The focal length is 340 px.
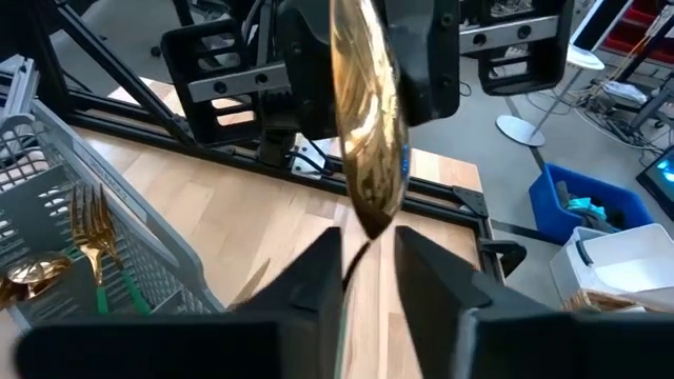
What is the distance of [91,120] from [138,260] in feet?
1.298

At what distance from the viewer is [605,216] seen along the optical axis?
6.097ft

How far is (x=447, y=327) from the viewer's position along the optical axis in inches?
2.70

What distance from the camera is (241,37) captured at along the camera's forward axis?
0.159m

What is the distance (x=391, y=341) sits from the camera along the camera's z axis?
420mm

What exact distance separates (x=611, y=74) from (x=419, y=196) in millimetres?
4384

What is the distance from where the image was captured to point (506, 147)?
2574mm

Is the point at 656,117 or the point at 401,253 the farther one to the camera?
the point at 656,117

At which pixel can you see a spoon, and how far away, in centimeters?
(368, 137), 9.0 centimeters

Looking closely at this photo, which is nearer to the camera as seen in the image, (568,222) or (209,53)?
(209,53)

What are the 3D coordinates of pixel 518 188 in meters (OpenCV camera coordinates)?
(1.192, 0.007, 2.217)

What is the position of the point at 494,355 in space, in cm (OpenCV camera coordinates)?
(2.4, 2.6, 5.2)

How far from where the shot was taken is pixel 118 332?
3.3 cm

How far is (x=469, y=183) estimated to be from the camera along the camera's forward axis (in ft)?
2.217

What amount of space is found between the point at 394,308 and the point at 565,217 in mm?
1713

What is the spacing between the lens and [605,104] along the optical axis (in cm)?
346.3

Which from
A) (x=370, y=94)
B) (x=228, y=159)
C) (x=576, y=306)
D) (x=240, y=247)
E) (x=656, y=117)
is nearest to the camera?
(x=370, y=94)

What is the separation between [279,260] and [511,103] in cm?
330.9
